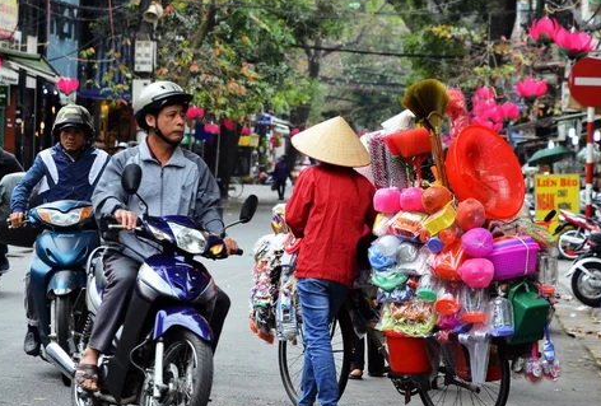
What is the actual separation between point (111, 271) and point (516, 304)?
85.2 inches

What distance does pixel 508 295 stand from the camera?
720cm

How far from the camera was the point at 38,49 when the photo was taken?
3269cm

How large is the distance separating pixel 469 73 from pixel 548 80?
4.73 metres

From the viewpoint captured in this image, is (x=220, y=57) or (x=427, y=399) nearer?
(x=427, y=399)

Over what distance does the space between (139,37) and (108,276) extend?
2491cm

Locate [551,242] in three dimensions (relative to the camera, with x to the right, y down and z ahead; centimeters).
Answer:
(141, 22, 747)

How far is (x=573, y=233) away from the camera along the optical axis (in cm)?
2340

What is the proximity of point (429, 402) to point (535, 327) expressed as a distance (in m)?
0.88

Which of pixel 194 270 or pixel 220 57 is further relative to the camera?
pixel 220 57

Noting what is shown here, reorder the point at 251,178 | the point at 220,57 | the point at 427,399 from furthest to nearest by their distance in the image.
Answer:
1. the point at 251,178
2. the point at 220,57
3. the point at 427,399

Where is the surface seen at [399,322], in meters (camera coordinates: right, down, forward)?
(0.55, 0.67, 7.47)

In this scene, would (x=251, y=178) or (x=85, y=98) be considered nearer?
(x=85, y=98)

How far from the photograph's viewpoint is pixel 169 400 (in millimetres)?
6384

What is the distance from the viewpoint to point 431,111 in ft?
25.4

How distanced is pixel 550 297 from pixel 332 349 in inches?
52.9

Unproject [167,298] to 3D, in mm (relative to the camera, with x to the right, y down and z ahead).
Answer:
(-644, 462, 6449)

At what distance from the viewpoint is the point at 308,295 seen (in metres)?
7.43

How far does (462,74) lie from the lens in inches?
1554

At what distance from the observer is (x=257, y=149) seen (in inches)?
2988

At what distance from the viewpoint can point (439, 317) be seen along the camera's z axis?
7.35 metres

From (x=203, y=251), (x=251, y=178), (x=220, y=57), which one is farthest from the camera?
(x=251, y=178)

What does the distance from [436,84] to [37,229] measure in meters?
3.18
